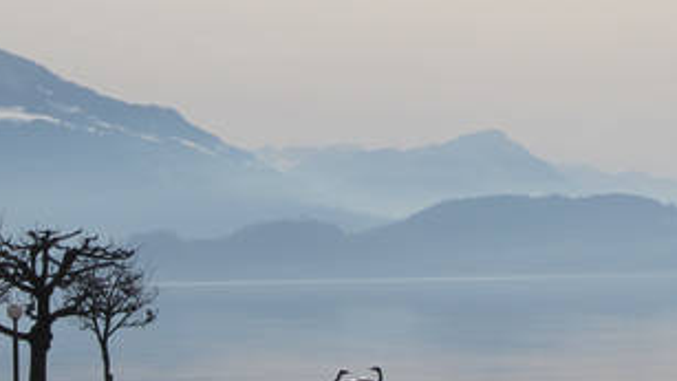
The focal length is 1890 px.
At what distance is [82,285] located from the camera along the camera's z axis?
7510 centimetres

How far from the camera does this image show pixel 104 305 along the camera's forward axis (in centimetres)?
7252

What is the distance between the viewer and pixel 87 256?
233 ft

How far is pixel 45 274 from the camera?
69.0m
